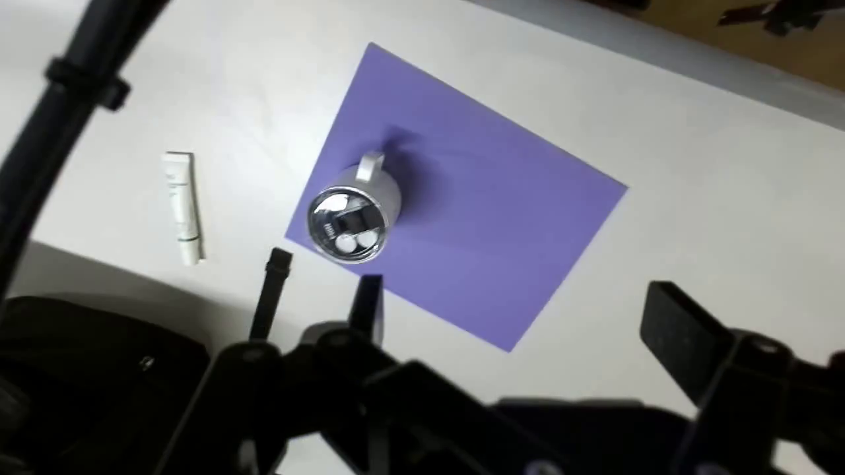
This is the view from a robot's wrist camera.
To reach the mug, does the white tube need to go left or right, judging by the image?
right
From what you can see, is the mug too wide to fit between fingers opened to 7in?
no
